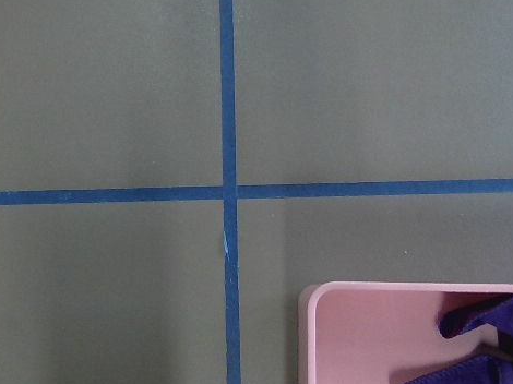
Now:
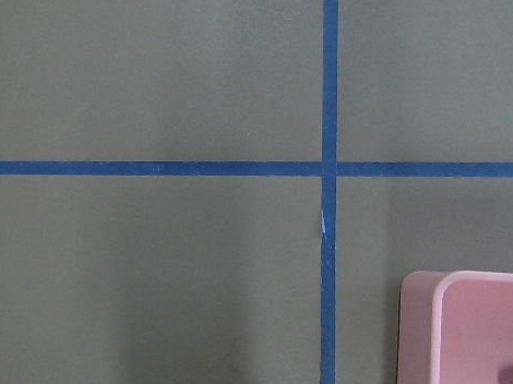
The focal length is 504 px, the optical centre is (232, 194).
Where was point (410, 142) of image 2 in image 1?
[303, 166]
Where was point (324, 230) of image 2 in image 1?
[227, 250]
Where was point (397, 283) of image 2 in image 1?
[295, 297]
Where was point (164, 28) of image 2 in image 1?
[71, 63]
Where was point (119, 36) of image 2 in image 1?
[27, 71]
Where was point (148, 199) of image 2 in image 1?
[58, 226]
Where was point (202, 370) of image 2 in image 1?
out of view
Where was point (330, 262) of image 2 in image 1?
[233, 280]
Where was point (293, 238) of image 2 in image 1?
[198, 259]
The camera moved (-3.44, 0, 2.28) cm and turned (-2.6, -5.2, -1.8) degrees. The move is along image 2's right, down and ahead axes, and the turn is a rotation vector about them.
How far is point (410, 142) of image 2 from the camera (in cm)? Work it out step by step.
Match in image 1: (303, 166)
Lens distortion: small
Without the rotation = (303, 166) rotated by (2.6, 5.2, 1.8) degrees = (352, 145)
Disparity in x = 352 - 410 = -58 px
Pixels from centre = 352 - 232 = 120 px
Depth = (focal length * move right - pixels from centre * move ahead) / disparity = (504 * (-3.44) - 120 * 2.28) / (-58) = (-1733.76 - 273.6) / (-58) = -2007.36 / (-58) = 34.6 cm
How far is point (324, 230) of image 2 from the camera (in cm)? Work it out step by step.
Match in image 1: (227, 250)
Lens distortion: small
Without the rotation = (227, 250) rotated by (2.6, 5.2, 1.8) degrees = (271, 228)
Disparity in x = 271 - 324 = -53 px
Pixels from centre = 271 - 232 = 39 px
Depth = (focal length * move right - pixels from centre * move ahead) / disparity = (504 * (-3.44) - 39 * 2.28) / (-53) = (-1733.76 - 88.92) / (-53) = -1822.68 / (-53) = 34.4 cm
